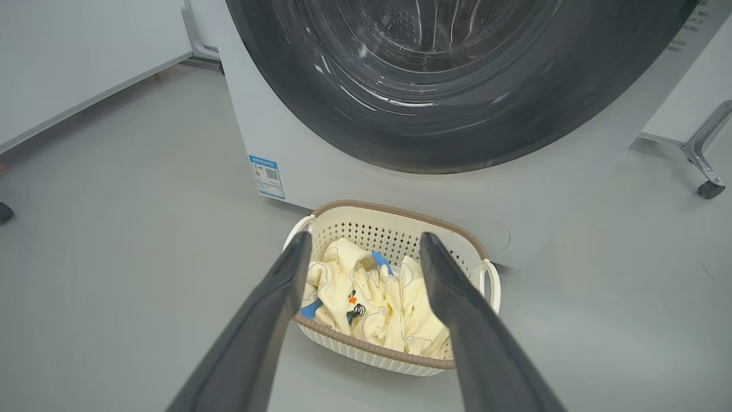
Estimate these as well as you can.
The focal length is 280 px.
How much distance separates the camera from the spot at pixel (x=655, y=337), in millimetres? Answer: 472
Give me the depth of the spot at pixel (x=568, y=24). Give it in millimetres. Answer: 260
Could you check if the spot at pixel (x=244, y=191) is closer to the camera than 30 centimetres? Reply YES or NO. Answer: NO
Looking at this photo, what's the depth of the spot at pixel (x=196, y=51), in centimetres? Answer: 112.1
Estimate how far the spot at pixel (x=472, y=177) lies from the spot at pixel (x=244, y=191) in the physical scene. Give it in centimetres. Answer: 52.1
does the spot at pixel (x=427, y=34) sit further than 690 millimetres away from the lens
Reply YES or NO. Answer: NO
